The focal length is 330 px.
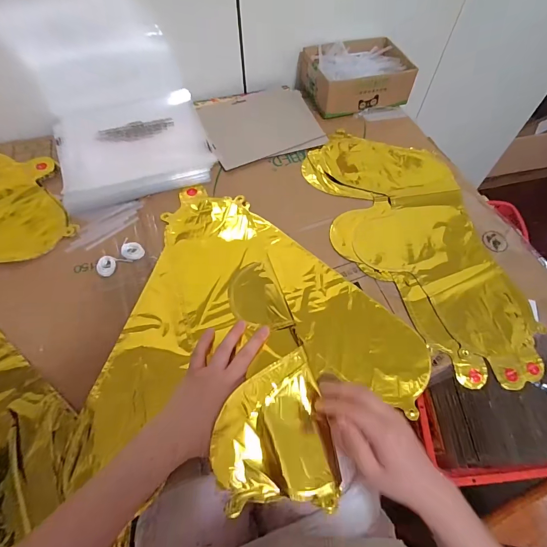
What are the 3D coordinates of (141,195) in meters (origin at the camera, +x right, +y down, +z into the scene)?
(-0.197, -0.120, 0.521)

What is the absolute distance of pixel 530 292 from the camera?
1.477ft

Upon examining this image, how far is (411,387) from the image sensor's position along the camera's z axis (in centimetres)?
38.1

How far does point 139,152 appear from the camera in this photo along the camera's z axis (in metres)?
0.619

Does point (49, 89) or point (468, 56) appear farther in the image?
point (468, 56)

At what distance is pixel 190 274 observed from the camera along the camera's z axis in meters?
0.454

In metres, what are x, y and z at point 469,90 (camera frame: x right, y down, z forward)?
(0.500, -0.466, 0.787)

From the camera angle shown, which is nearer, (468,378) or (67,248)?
(468,378)

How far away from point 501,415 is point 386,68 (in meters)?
0.690

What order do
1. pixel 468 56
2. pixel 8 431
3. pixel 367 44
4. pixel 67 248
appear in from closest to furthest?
pixel 8 431
pixel 67 248
pixel 367 44
pixel 468 56

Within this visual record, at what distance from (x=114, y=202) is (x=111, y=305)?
170 mm

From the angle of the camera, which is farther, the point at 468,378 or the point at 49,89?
the point at 49,89

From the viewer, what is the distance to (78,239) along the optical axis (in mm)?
485

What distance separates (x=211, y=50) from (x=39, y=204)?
1.258ft

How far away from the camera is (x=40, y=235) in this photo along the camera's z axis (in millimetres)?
482

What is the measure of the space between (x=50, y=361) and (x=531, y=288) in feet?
2.048

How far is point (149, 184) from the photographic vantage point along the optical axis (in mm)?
521

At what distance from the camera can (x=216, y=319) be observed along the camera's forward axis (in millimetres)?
427

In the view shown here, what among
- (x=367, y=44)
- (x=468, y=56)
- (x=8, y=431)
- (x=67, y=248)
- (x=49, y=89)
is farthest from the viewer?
(x=468, y=56)

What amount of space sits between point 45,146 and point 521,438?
3.173 feet

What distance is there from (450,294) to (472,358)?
0.279 feet

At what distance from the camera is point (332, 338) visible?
0.414 metres

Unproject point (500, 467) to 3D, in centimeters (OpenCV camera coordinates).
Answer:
(40.4, 34.1, 57.6)
